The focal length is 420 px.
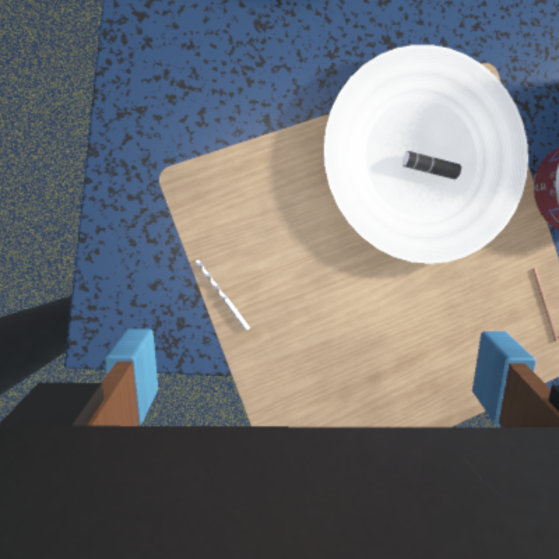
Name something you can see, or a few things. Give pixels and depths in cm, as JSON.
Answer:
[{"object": "plate", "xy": [432, 123], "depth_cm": 37.0}, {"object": "battery", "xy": [431, 165], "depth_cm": 35.8}, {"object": "hex key", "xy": [548, 313], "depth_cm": 40.0}]

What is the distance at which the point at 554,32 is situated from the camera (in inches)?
15.19

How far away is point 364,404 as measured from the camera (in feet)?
1.256

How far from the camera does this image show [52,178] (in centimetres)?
104.2

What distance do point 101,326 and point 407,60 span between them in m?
0.340

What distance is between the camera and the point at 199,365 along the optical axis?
1.183 ft

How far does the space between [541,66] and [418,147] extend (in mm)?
152

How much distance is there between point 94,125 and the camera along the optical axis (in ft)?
1.100

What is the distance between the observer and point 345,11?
35.7 cm

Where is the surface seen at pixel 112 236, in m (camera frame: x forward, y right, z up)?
(0.344, -0.135, 0.035)

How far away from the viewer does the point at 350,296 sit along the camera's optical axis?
0.374m

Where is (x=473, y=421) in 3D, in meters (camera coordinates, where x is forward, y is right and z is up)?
(1.246, 0.562, -0.408)

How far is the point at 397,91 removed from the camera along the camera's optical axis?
36.0 centimetres
